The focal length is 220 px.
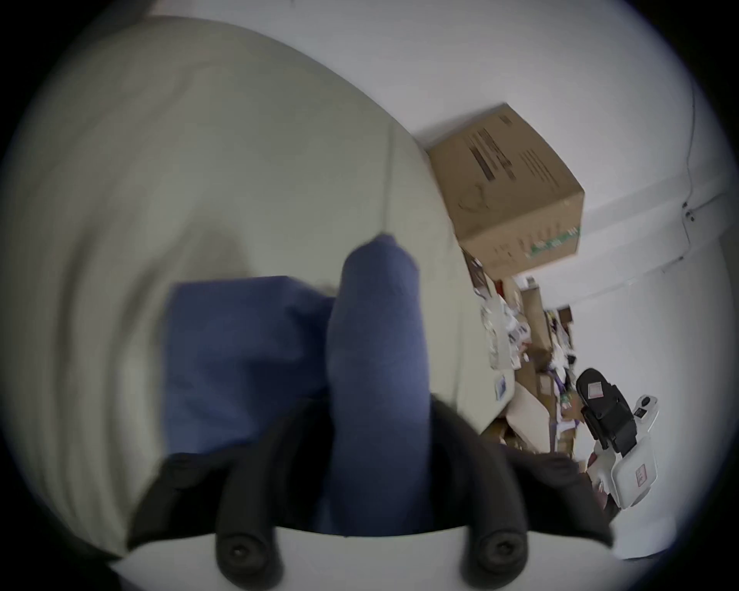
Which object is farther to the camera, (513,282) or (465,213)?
(513,282)

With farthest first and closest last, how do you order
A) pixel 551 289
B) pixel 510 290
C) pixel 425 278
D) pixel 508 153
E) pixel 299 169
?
pixel 551 289 > pixel 510 290 > pixel 508 153 > pixel 425 278 > pixel 299 169

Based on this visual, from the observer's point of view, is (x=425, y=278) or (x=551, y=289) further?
(x=551, y=289)

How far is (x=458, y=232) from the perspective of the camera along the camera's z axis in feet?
2.397

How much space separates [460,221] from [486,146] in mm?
388

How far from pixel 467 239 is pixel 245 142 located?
0.708 meters

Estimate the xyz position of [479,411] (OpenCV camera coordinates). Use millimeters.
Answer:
(288, 301, 477)

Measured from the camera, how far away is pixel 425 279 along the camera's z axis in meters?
0.429

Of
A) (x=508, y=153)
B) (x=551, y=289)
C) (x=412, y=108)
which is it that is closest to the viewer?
(x=508, y=153)

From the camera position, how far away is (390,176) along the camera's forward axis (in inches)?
18.54

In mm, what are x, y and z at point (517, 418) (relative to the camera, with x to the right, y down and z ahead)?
(732, 603, 811)

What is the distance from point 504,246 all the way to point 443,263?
392 mm

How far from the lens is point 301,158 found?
27.5cm

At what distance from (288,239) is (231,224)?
2.57 inches

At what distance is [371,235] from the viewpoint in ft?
1.110

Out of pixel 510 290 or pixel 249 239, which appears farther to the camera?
pixel 510 290

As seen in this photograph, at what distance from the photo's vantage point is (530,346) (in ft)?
4.096

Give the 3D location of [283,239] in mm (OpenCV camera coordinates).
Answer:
(-93, -62, 220)

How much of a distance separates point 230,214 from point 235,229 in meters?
0.019

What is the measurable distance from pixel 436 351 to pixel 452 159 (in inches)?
34.16

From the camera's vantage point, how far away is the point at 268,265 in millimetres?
200

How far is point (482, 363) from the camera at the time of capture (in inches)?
22.26

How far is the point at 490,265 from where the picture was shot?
2.848 feet
